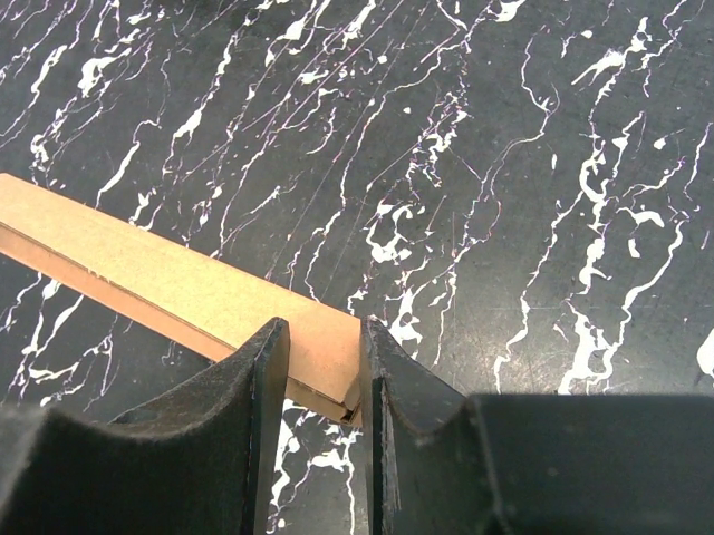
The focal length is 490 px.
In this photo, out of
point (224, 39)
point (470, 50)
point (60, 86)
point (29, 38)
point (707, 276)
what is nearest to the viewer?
point (707, 276)

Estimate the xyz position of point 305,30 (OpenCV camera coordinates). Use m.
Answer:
(-0.040, -0.184, 0.375)

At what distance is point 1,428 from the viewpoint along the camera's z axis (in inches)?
1.23

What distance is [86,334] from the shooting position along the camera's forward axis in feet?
1.11

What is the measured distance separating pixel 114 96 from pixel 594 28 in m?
0.37

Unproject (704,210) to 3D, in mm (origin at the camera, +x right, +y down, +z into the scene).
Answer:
(194, -32, 271)

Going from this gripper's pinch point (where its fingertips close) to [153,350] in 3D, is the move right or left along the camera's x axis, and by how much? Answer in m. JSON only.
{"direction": "left", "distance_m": 0.127}

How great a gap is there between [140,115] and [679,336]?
404 millimetres

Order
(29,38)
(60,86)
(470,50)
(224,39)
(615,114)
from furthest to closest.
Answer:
(29,38)
(60,86)
(224,39)
(470,50)
(615,114)

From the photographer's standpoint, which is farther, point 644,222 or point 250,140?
point 250,140

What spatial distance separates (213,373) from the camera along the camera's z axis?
96mm

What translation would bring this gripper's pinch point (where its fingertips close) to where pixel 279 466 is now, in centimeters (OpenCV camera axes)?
(-3.5, 9.9, 13.4)

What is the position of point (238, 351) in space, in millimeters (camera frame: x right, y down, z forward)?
(-27, 19, 110)

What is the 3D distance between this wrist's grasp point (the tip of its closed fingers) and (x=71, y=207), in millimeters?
126

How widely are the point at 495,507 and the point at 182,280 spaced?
0.511 feet

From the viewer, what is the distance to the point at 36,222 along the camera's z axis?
188 mm

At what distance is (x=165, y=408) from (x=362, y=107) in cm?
29.9

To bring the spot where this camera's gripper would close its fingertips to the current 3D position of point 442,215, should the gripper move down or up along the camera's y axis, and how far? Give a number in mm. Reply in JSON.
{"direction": "up", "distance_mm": 52}

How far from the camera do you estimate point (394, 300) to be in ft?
0.97

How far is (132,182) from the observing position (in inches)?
14.59

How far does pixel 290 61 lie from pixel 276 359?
312 mm

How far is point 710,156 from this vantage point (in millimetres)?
279

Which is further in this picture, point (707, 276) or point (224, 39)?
point (224, 39)

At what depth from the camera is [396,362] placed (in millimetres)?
103

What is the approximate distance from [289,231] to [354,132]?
0.08 m

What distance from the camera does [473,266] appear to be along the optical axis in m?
0.29

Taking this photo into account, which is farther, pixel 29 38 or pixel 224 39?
pixel 29 38
